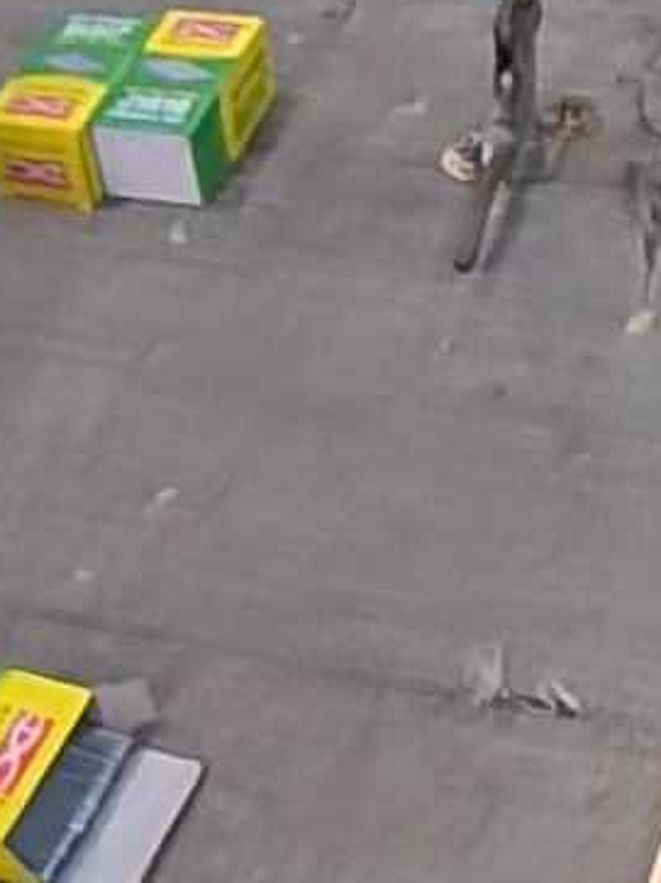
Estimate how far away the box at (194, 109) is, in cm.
89.3
